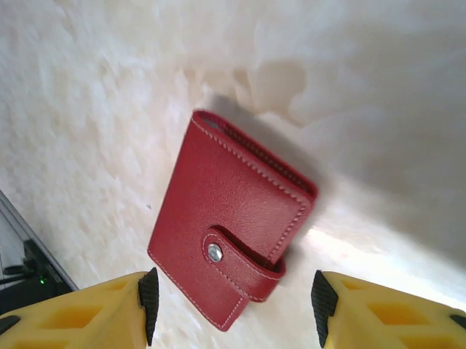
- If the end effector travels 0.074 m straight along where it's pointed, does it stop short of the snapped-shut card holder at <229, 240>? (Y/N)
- N
